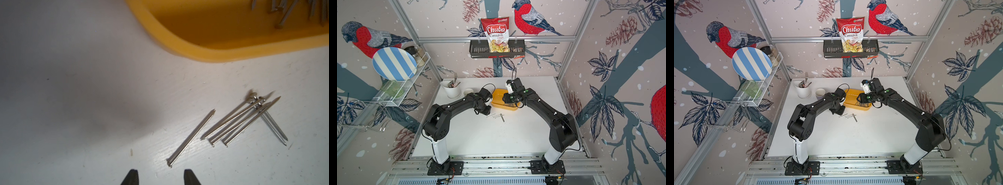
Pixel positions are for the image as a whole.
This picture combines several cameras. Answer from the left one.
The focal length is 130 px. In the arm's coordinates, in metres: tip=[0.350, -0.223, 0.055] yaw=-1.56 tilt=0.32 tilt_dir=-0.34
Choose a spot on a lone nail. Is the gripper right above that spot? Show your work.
Lone nail: pixel (191, 136)
Where the gripper would land: (158, 147)
Gap right in the picture ≈ 0.037 m
Gap up in the picture ≈ 0.010 m
Picture right, in the arm's axes = (cos(yaw), sin(yaw)) = (cos(-1.56), sin(-1.56)) = (0.011, -1.000)
Picture up, in the arm's axes = (-sin(yaw), cos(yaw)) = (1.000, 0.011)
Move = gap right * picture right + gap up * picture up = 0.037 * (0.011, -1.000) + 0.010 * (1.000, 0.011) = (0.010, -0.037) m
Target = tip + move = (0.350, -0.223) + (0.010, -0.037) = (0.360, -0.260) m
Length of the move = sqrt(0.010^2 + (-0.037)^2) = 0.038 m
Lined up (within 0.02 m)? 0.038 >= 0.02, so no
